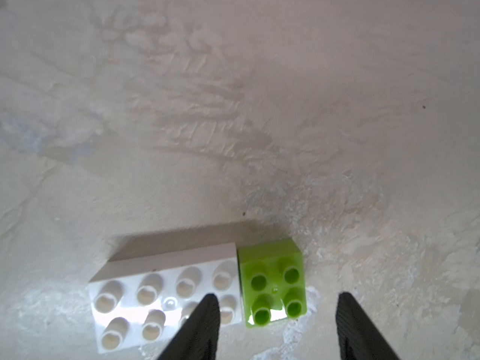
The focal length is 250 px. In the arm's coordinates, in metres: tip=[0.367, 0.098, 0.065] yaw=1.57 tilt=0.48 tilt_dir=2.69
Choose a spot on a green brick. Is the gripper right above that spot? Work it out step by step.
Green brick: at (271, 268)
Spot straight below the gripper: (266, 276)
Gap right in the image ≈ 0.003 m
Gap up in the image ≈ 0.003 m
Image right, in the arm's axes = (cos(yaw), sin(yaw)) = (cos(1.57), sin(1.57)) = (0.001, 1.000)
Image up, in the arm's axes = (-sin(yaw), cos(yaw)) = (-1.000, 0.001)
Move = gap right · image right + gap up · image up = 0.003 · (0.001, 1.000) + 0.003 · (-1.000, 0.001) = (-0.003, 0.003) m
New position = tip + move = (0.367, 0.098) + (-0.003, 0.003) = (0.364, 0.101) m
Distance to move = √((-0.003)² + 0.003²) = 0.004 m
Lined up (within 0.02 m)? 0.004 < 0.02, so yes
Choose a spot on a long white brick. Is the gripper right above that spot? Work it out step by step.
Long white brick: at (155, 295)
Spot straight below the gripper: (266, 276)
Gap right in the image ≈ -0.050 m
Gap up in the image ≈ -0.004 m
Image right, in the arm's axes = (cos(yaw), sin(yaw)) = (cos(1.57), sin(1.57)) = (0.001, 1.000)
Image up, in the arm's axes = (-sin(yaw), cos(yaw)) = (-1.000, 0.001)
Move = gap right · image right + gap up · image up = -0.050 · (0.001, 1.000) + (-0.004) · (-1.000, 0.001) = (0.004, -0.050) m
New position = tip + move = (0.367, 0.098) + (0.004, -0.050) = (0.371, 0.048) m
Distance to move = √(0.004² + (-0.050)²) = 0.050 m
Lined up (within 0.02 m)? 0.050 ≥ 0.02, so no
